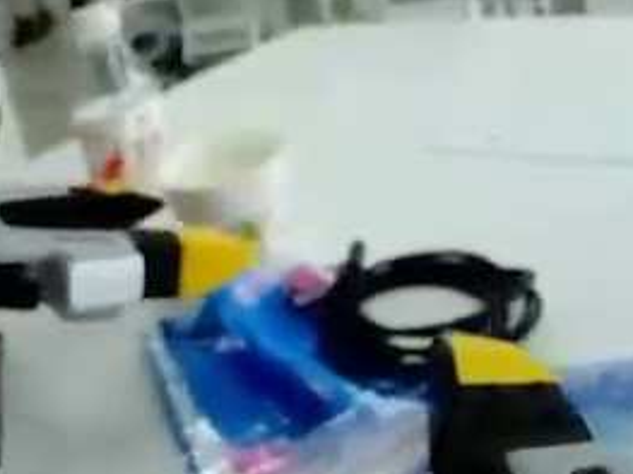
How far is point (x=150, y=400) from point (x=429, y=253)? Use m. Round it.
0.17
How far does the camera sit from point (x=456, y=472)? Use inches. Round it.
3
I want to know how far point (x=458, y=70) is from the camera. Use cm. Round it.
63
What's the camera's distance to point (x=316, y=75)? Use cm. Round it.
72
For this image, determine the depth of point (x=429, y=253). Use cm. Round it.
30
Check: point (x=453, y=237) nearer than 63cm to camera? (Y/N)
Y
